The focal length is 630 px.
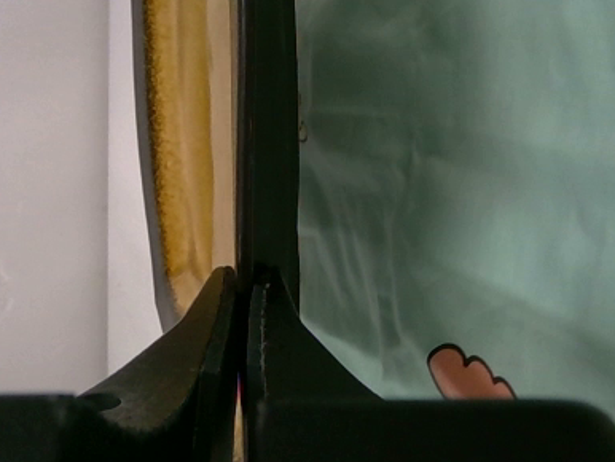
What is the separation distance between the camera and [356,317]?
0.23 metres

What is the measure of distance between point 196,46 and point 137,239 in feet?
1.22

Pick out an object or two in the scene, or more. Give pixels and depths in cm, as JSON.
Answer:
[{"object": "plate", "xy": [182, 94], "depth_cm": 25.8}]

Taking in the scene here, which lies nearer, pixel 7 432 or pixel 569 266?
pixel 7 432

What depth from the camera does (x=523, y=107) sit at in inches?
6.05

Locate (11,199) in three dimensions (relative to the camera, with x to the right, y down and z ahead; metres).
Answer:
(-0.340, -0.035, 0.703)

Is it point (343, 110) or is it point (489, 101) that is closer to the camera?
point (489, 101)

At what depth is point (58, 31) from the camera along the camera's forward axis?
67.2cm

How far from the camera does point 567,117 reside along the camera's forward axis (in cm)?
14.2

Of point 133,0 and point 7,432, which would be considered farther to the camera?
point 133,0

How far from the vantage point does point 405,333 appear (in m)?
0.21

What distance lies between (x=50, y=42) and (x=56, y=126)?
95mm

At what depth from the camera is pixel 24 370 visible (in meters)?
0.77

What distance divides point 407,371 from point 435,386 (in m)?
0.01

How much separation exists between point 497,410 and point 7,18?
738 millimetres

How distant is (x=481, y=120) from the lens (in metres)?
0.17

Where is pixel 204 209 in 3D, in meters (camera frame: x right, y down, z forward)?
(-0.042, -0.009, 0.258)

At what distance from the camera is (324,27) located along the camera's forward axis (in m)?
0.24
